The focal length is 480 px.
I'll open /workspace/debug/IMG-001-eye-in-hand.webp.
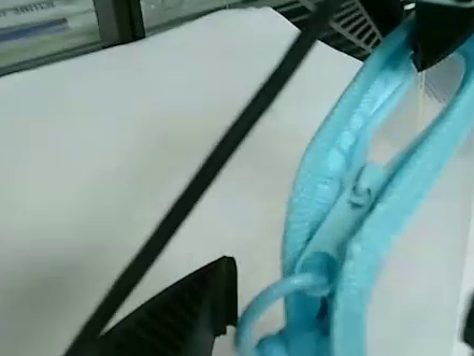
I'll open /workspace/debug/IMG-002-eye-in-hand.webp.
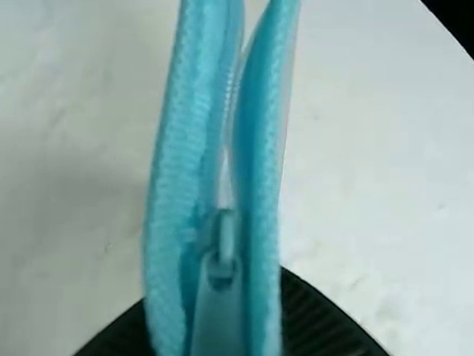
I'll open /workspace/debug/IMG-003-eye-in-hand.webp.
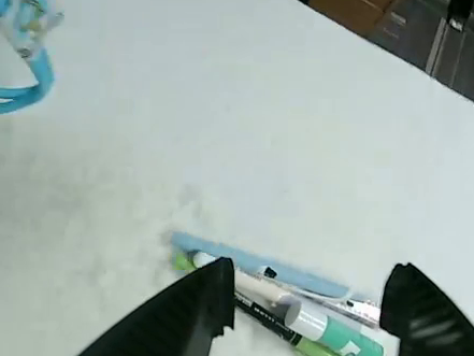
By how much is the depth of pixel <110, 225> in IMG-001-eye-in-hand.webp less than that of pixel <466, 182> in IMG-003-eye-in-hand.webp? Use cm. 5.8 centimeters
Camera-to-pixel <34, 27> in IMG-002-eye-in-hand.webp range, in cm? 30.1 centimeters
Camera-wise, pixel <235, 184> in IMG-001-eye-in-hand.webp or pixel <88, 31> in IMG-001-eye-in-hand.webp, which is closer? Pixel <235, 184> in IMG-001-eye-in-hand.webp
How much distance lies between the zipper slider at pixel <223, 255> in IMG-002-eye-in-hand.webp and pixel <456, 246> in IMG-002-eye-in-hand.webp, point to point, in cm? 26.1 centimeters
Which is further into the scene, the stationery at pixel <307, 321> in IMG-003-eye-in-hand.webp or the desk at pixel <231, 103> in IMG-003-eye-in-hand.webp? The desk
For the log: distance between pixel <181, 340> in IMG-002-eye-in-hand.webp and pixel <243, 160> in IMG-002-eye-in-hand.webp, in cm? 4.3 centimeters
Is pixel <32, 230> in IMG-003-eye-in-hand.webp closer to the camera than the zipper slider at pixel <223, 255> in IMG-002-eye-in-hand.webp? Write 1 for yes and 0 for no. 0
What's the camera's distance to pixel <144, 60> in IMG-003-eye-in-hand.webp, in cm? 38.7 centimeters
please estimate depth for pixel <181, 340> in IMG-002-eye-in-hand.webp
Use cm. 10.2 centimeters
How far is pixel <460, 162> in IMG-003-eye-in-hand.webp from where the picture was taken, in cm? 43.3 centimeters
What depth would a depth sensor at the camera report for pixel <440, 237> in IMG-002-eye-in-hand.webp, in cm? 31.8 centimeters
